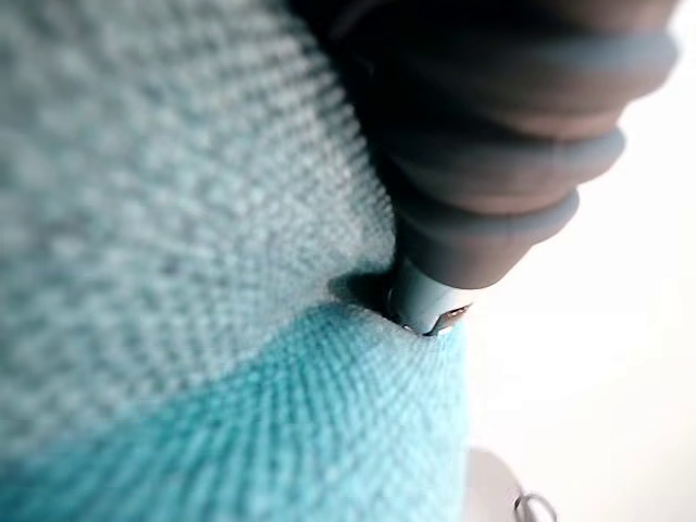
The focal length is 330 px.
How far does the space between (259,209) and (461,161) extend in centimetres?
4.9

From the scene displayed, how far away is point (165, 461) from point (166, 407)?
0.012 meters

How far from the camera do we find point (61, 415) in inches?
2.25

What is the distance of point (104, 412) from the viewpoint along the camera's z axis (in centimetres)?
6.2

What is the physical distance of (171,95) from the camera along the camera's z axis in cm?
6.4

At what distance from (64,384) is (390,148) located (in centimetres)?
7.6

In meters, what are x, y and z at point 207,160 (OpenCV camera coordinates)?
(-0.032, -0.023, 0.071)

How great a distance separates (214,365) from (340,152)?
0.060 meters

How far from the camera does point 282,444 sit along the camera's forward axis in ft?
0.208

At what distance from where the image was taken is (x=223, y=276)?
0.080m

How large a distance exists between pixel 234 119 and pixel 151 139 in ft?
0.059

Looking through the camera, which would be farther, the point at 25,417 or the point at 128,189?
the point at 128,189

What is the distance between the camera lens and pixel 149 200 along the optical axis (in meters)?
0.065

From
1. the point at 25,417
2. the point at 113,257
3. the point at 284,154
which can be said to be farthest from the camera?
the point at 284,154

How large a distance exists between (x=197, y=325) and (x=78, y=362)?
2.2 centimetres

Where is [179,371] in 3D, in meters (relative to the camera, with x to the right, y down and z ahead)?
(-0.040, 0.023, 0.074)

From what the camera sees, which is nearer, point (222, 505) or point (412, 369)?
point (222, 505)

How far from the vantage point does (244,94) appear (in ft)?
0.244

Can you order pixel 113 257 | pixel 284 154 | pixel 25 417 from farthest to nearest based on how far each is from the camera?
pixel 284 154, pixel 113 257, pixel 25 417

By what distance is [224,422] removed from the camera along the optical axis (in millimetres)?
73

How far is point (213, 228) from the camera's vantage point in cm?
7.6

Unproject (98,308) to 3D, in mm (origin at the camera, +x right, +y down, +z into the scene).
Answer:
(-48, 7, 61)
